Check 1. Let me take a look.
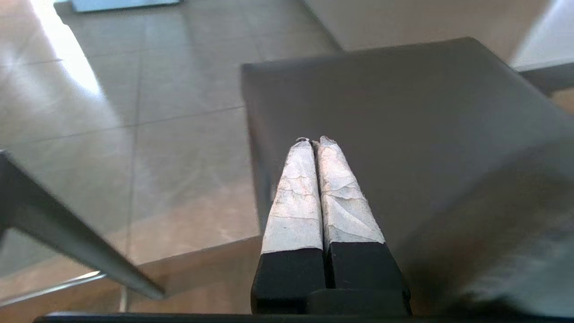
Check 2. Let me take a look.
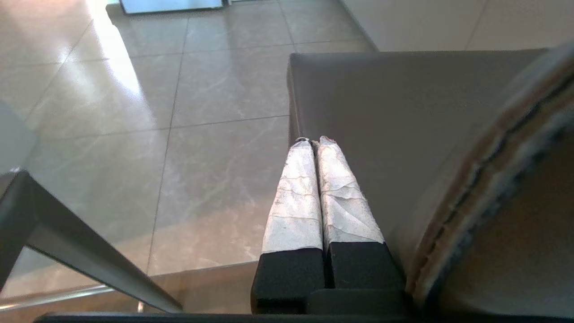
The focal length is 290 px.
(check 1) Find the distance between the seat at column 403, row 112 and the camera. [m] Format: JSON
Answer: {"result_m": 0.351}
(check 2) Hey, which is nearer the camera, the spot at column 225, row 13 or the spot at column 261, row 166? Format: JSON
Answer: {"result": "spot at column 261, row 166"}
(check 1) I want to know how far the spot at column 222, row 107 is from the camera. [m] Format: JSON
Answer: {"result_m": 1.195}
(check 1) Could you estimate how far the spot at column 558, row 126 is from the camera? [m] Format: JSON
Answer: {"result_m": 0.332}
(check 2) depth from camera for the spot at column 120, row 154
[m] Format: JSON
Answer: {"result_m": 1.029}
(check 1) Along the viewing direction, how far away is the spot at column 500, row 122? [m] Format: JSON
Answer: {"result_m": 0.344}
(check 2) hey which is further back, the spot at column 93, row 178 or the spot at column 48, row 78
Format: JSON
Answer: {"result": "spot at column 48, row 78"}
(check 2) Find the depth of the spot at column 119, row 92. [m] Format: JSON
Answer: {"result_m": 1.257}
